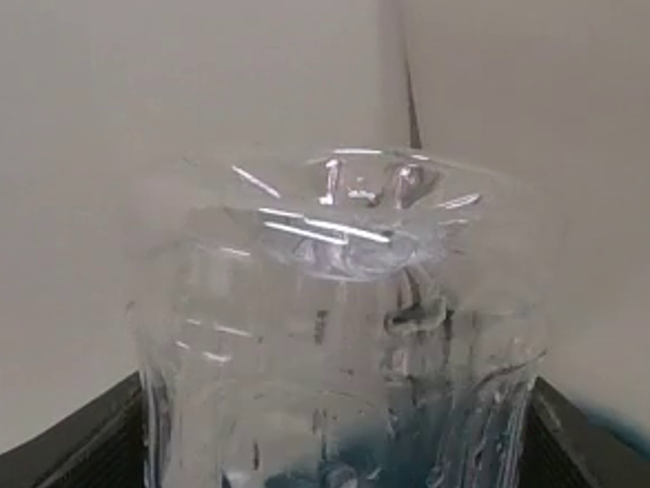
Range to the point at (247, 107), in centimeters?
Depth: 65.9 cm.

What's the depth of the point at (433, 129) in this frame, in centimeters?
Somewhere near 72.5 cm.

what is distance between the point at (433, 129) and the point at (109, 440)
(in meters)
I get 0.632 m.

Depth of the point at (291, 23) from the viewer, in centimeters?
Its depth is about 65.2 cm.

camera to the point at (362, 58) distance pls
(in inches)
Roughly 27.5 in.

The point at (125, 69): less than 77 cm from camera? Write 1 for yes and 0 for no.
1

